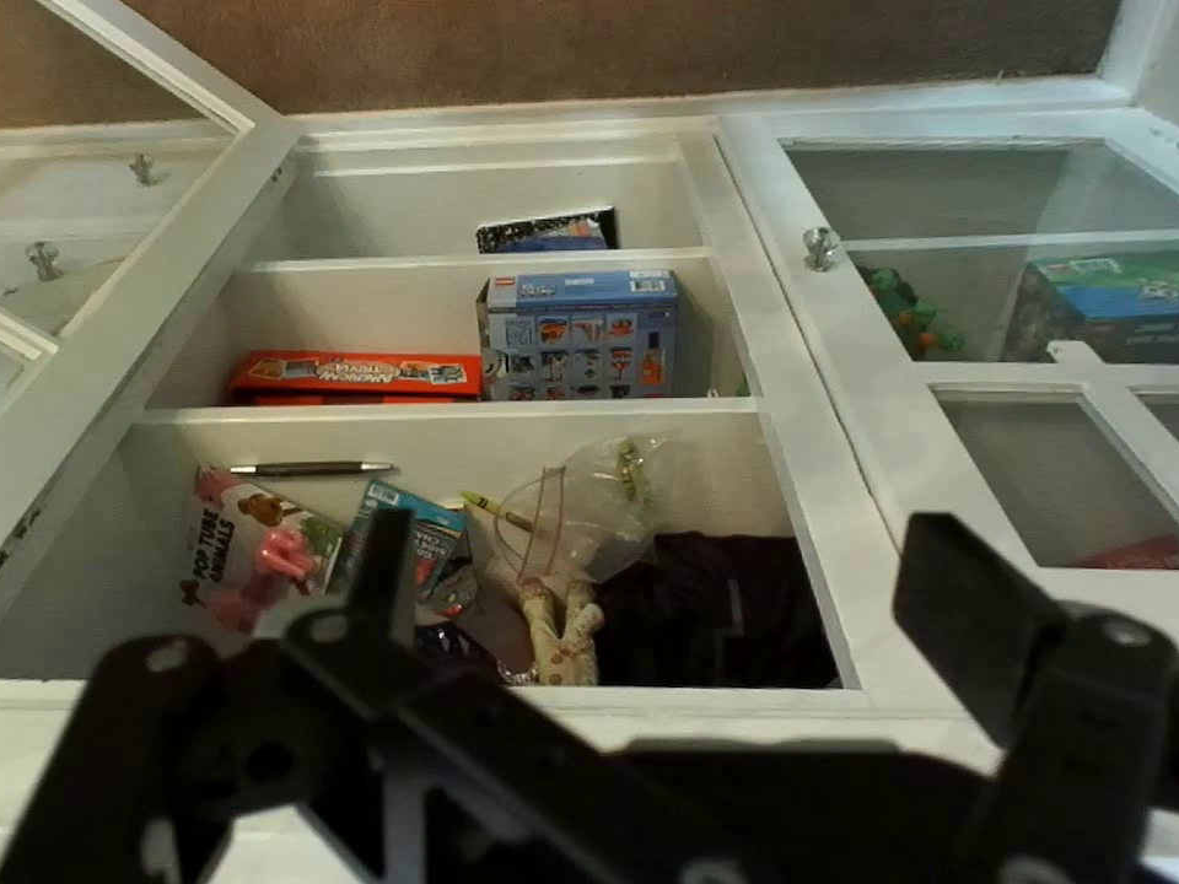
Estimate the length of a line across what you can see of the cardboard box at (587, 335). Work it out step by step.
Actual span ≈ 19.6 cm
Edges: (482, 338), (676, 333)
Span in the image = √((676 - 482)² + (338 - 333)²) = 194 px
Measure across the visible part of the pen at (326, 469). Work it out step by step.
Actual span ≈ 14.0 cm
Edges: (229, 469), (393, 469)
Span in the image = 393 - 229 = 164 px
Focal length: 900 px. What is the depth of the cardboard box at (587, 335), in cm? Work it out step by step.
Depth = focal length · actual span / span in the image = 900 · 19.6 / 194 = 90.9 cm
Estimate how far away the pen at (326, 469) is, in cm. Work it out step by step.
Depth = focal length · actual span / span in the image = 900 · 14.0 / 164 = 76.8 cm
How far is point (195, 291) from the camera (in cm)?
85.5
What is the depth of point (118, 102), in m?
1.253
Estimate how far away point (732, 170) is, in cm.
100.9
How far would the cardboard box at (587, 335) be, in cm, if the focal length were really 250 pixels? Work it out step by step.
Depth = focal length · actual span / span in the image = 250 · 19.6 / 194 = 25.3 cm
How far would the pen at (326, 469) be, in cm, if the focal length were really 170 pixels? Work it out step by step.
Depth = focal length · actual span / span in the image = 170 · 14.0 / 164 = 14.5 cm
